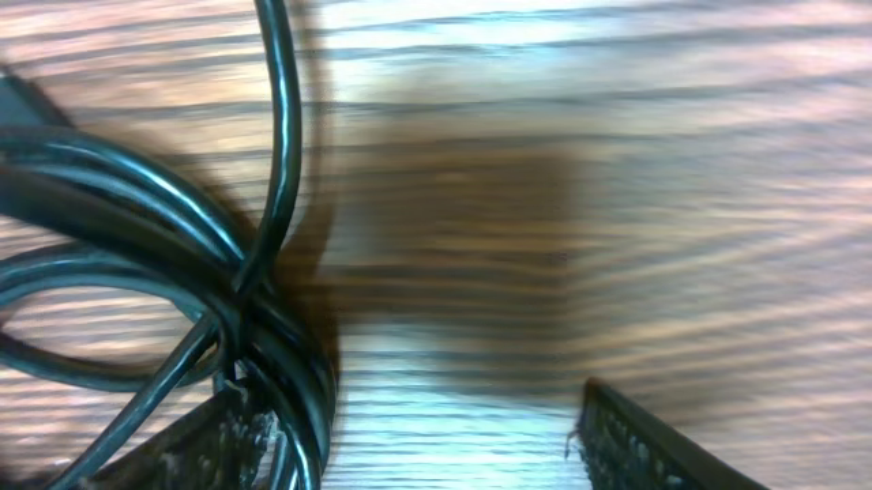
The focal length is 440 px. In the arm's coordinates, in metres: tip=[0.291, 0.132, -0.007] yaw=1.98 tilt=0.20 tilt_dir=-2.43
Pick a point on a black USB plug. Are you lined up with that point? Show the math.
Black USB plug: at (29, 109)
Where the gripper would land: (433, 390)
Error right in the picture ≈ -0.081 m
Error up in the picture ≈ 0.061 m
Picture right, in the arm's axes = (cos(yaw), sin(yaw)) = (cos(1.98), sin(1.98)) = (-0.398, 0.917)
Picture up, in the arm's axes = (-sin(yaw), cos(yaw)) = (-0.917, -0.398)
Move = error right × picture right + error up × picture up = -0.081 × (-0.398, 0.917) + 0.061 × (-0.917, -0.398) = (-0.024, -0.099) m
Goal = tip + move = (0.291, 0.132) + (-0.024, -0.099) = (0.267, 0.033) m
Distance to move = √((-0.024)² + (-0.099)²) = 0.102 m
Lined up (within 0.02 m)? 0.102 ≥ 0.02, so no
